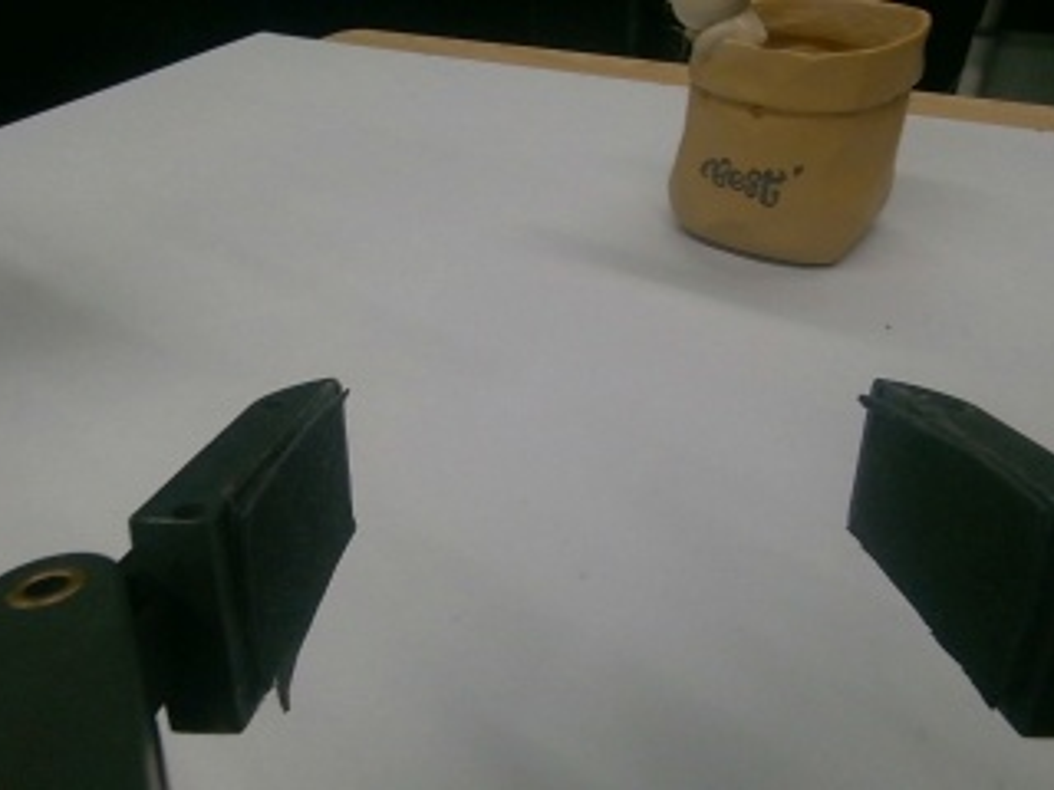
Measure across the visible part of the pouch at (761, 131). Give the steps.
Physical size ~ 7.4 cm
Edge pixels: (684, 130), (901, 134)
Size in the image = sqrt((901 - 684)**2 + (134 - 130)**2) = 217 px
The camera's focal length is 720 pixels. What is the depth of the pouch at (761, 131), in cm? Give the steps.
Depth = focal length * physical size / size in the image = 720 * 7.4 / 217 = 24.6 cm
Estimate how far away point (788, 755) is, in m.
0.142
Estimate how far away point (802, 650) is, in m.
0.158
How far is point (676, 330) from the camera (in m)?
0.250
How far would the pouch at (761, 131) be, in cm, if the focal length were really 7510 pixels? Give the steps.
Depth = focal length * physical size / size in the image = 7510 * 7.4 / 217 = 256.1 cm
